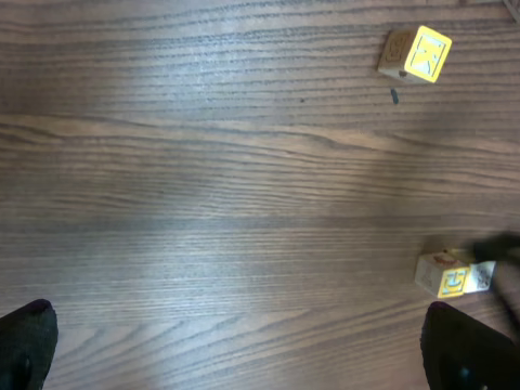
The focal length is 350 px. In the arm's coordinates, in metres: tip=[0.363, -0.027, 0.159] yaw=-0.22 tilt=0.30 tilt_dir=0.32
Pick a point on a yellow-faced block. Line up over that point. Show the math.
Yellow-faced block: pixel (417, 48)
Spot straight below the gripper: (173, 174)
Error right in the image ~ 0.162 m
Error up in the image ~ 0.086 m
Image right, in the arm's axes = (cos(yaw), sin(yaw)) = (cos(-0.22), sin(-0.22)) = (0.976, -0.218)
Image up, in the arm's axes = (-sin(yaw), cos(yaw)) = (0.218, 0.976)
Move = error right * image right + error up * image up = 0.162 * (0.976, -0.218) + 0.086 * (0.218, 0.976) = (0.177, 0.049) m
New position = tip + move = (0.363, -0.027) + (0.177, 0.049) = (0.540, 0.022) m
Length of the move = sqrt(0.177**2 + 0.049**2) = 0.184 m
Lined up already (within 0.02 m)? 0.184 >= 0.02, so no
